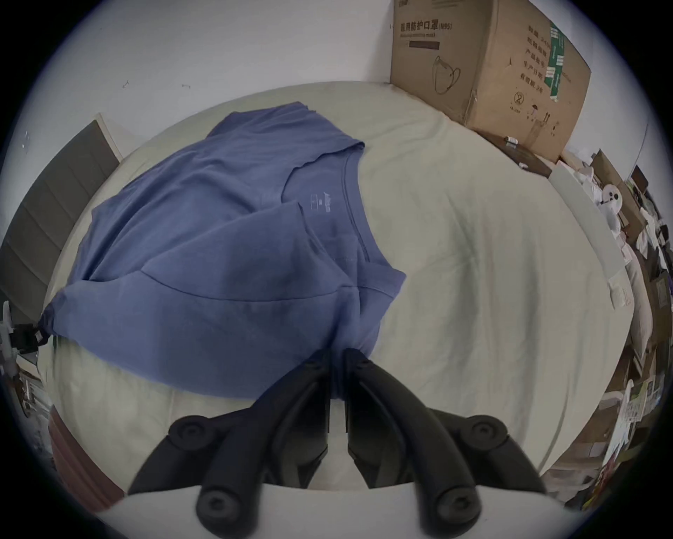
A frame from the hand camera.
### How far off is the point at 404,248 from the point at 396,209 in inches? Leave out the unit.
1.8

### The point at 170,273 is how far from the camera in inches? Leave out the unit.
4.8

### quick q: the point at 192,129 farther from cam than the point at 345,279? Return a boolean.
True

